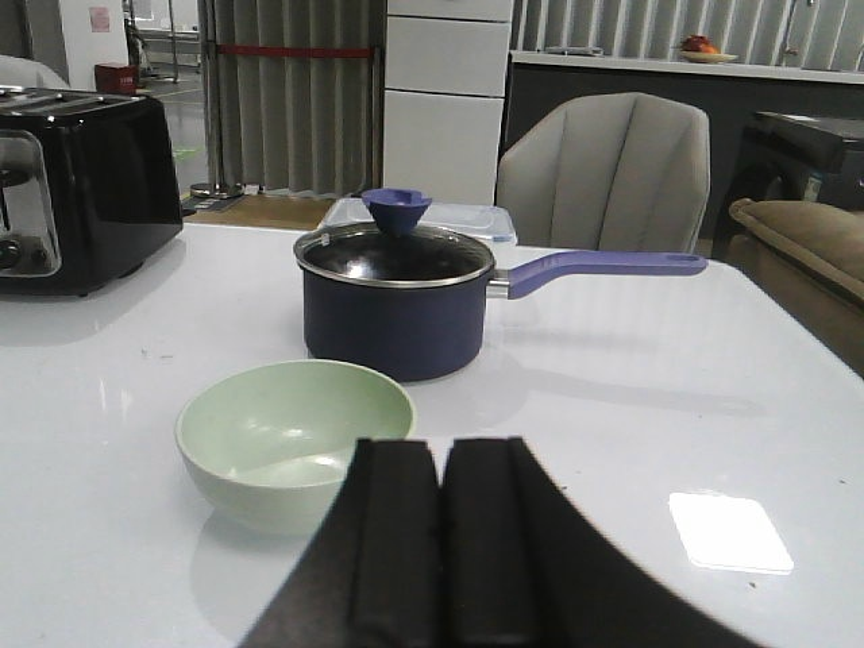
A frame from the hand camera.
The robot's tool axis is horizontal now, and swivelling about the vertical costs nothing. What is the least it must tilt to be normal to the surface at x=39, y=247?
9 degrees
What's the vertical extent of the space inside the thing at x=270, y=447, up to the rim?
5.4 cm
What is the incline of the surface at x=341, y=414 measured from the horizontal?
73 degrees
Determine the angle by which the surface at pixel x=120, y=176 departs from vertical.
3 degrees
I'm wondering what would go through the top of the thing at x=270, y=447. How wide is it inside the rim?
13.2 cm
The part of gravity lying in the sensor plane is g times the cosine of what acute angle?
24 degrees
